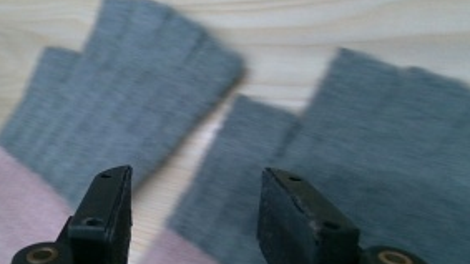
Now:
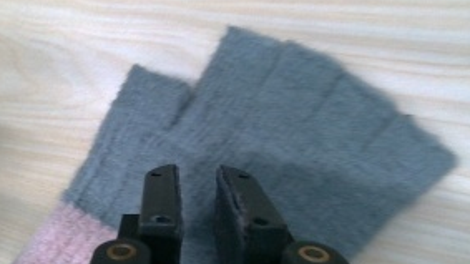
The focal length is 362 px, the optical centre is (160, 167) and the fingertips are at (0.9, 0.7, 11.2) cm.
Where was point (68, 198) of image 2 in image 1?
[0, 143]
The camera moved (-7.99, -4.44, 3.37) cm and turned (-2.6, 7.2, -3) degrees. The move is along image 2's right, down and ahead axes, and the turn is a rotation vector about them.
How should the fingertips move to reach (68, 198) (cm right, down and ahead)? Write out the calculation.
In image 1: (0, 143)
Lens distortion: small
Without the rotation = (0, 143) rotated by (2.6, -7.2, 3) degrees = (-57, 114)
Parallax in x = -57 - 68 = -125 px
Pixels from centre = -57 - 160 = -217 px
Depth = (focal length * move right - pixels from centre * move ahead) / parallax = (362 * (-7.99) - (-217) * 3.37) / (-125) = (-2892.38 - (-731.29)) / (-125) = -2161.09 / (-125) = 17.3 cm
Right of the camera = (x - centre x) * depth / focal length = (68 - 160) * 17.3 / 362 = -4.4 cm
Down from the camera = (y - centre y) * depth / focal length = (198 - 167) * 17.3 / 362 = 1.5 cm
From the fingertips = (right, down, depth) - fingertips = (-4.4, 1.5, 17.3) - (0.9, 0.7, 11.2) = (-5.3, 0.8, 6.1) cm
Would the fingertips close on that exact spot? no
